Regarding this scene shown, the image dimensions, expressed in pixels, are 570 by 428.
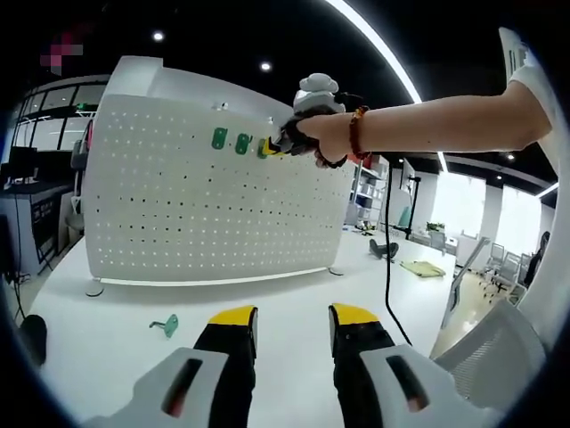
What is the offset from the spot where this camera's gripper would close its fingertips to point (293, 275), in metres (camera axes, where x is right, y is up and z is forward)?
(0.015, -0.116, 0.414)

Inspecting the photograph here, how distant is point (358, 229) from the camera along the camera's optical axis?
179.3 cm

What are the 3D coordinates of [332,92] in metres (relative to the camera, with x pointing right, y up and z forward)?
(0.070, 0.202, 0.248)

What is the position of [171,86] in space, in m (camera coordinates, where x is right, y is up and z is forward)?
(-1.674, 1.868, 1.787)

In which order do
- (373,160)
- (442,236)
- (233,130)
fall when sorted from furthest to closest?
(373,160) > (442,236) > (233,130)

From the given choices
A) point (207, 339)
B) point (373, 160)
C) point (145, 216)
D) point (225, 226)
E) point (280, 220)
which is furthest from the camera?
point (373, 160)

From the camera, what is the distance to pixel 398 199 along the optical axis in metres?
4.600

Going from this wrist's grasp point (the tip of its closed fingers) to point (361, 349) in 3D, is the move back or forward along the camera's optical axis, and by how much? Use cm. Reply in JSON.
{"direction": "back", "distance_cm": 6.4}

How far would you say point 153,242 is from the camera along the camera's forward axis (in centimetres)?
29.6

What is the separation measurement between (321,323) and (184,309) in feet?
0.860

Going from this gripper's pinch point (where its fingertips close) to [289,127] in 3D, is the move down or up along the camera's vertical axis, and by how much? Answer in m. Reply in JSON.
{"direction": "up", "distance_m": 0.200}

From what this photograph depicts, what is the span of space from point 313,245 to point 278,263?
5.13 inches

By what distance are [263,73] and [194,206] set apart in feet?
10.210

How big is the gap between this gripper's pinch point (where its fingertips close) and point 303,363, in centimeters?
19.1

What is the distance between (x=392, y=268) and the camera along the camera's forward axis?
0.742 meters

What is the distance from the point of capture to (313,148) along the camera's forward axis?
1.028 ft

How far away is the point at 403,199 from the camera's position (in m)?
4.515

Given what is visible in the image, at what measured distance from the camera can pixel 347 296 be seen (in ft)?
1.497

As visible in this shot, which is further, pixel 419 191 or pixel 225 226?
pixel 419 191

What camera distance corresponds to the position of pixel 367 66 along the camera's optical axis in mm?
1846

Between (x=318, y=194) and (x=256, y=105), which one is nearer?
(x=318, y=194)

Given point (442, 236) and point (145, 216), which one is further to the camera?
point (442, 236)

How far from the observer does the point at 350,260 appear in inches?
30.32

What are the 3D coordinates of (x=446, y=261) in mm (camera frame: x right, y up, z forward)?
(1166, -319, 1007)

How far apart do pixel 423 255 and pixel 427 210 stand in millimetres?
4429

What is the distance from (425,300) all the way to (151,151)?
81.0cm

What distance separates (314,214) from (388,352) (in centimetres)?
48.6
